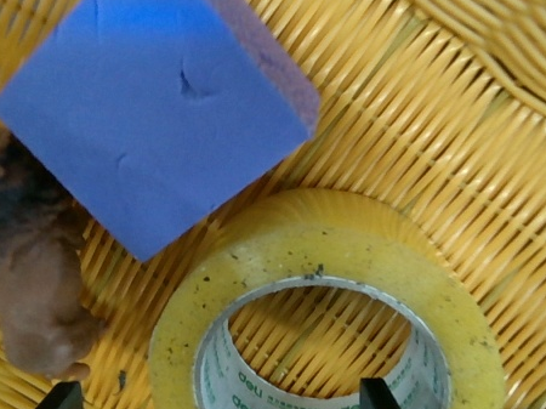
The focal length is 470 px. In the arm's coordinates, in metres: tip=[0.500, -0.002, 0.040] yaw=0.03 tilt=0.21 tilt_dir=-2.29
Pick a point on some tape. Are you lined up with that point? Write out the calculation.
Tape: at (324, 341)
Where the gripper would land: (229, 365)
Offset right in the picture ≈ 0.036 m
Offset up in the picture ≈ -0.002 m
Picture right, in the arm's axes = (cos(yaw), sin(yaw)) = (cos(0.03), sin(0.03)) = (1.000, 0.030)
Picture up, in the arm's axes = (-sin(yaw), cos(yaw)) = (-0.030, 1.000)
Move = offset right × picture right + offset up × picture up = 0.036 × (1.000, 0.030) + (-0.002) × (-0.030, 1.000) = (0.036, -0.001) m
New position = tip + move = (0.500, -0.002) + (0.036, -0.001) = (0.536, -0.003) m
Length of the move = √(0.036² + (-0.001)²) = 0.036 m
Lined up (within 0.02 m)? 0.036 ≥ 0.02, so no
